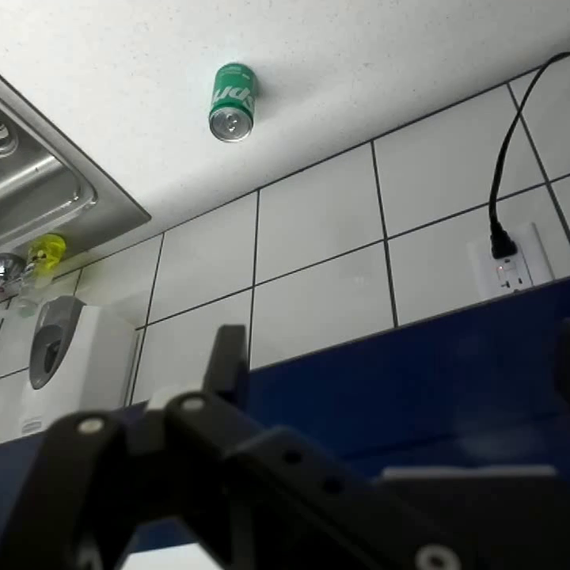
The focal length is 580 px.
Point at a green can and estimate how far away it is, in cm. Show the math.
Location: (233, 100)
Edge pixels: (211, 100), (254, 105)
Apparent span = √((254 - 211)² + (105 - 100)²) = 43 px
Real span ≈ 5.3 cm
Depth = focal length × real span / apparent span = 580 × 5.3 / 43 = 71.5 cm
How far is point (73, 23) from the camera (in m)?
0.73
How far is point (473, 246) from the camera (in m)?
0.66
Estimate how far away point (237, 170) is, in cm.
90.5
